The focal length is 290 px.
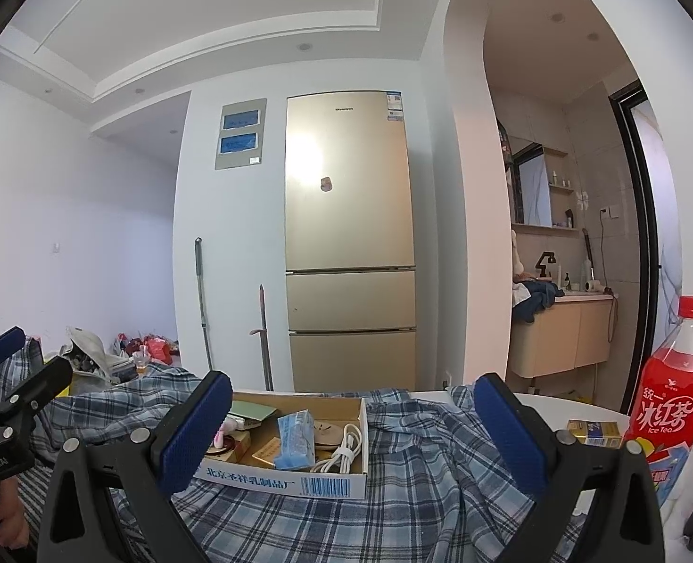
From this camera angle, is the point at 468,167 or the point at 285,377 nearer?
the point at 468,167

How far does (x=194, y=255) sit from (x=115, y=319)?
1.71 m

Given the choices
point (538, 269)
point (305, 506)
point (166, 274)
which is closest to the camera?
point (305, 506)

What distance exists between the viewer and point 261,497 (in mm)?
237

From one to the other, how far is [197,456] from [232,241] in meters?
1.77

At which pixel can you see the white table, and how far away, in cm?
(563, 404), 36.9 cm

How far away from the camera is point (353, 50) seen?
5.010ft

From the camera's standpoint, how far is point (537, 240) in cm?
159.1

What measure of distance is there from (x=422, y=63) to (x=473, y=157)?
3.180ft

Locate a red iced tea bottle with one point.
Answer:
[677,390]

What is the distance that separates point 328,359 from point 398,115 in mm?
1103

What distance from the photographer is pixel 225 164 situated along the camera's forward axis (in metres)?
1.67

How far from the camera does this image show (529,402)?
0.41 m

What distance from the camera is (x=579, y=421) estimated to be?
27.5cm

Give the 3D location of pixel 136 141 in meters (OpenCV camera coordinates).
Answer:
(-2.287, -1.552, 2.270)

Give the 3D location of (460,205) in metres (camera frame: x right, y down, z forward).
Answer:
(0.538, -0.361, 1.263)

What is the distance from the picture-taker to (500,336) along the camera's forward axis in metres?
1.22

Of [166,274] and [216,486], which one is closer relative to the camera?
[216,486]

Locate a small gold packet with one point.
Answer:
(592, 432)

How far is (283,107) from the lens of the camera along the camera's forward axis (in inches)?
64.65
